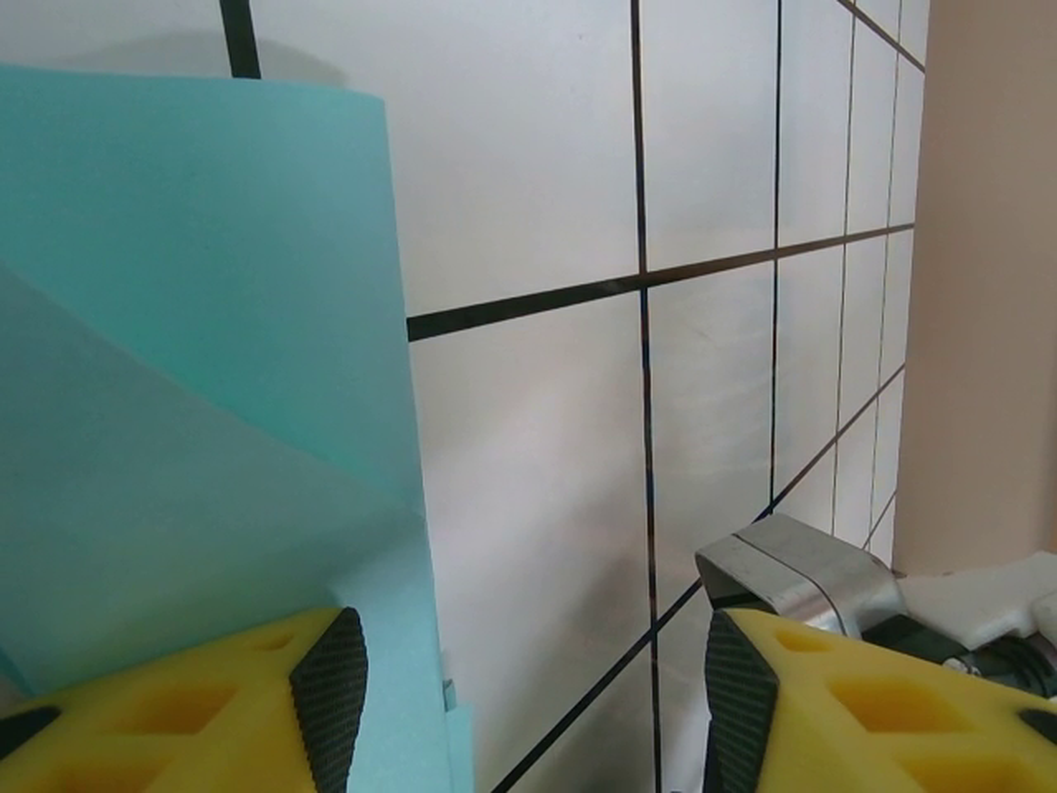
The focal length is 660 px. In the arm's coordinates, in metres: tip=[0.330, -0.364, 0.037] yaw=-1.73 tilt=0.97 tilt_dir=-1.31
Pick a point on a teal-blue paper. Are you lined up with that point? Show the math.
Teal-blue paper: pixel (210, 478)
Going straight down, the gripper lands at: (415, 594)
Offset right in the picture ≈ -0.035 m
Offset up in the picture ≈ 0.027 m
Picture right, in the arm's axes = (cos(yaw), sin(yaw)) = (cos(-1.73), sin(-1.73)) = (-0.159, -0.987)
Picture up, in the arm's axes = (-sin(yaw), cos(yaw)) = (0.987, -0.159)
Move = offset right × picture right + offset up × picture up = -0.035 × (-0.159, -0.987) + 0.027 × (0.987, -0.159) = (0.032, 0.030) m
Goal = tip + move = (0.330, -0.364) + (0.032, 0.030) = (0.362, -0.334) m
Length of the move = √(0.032² + 0.030²) = 0.044 m
Lined up (within 0.02 m)? 0.044 ≥ 0.02, so no
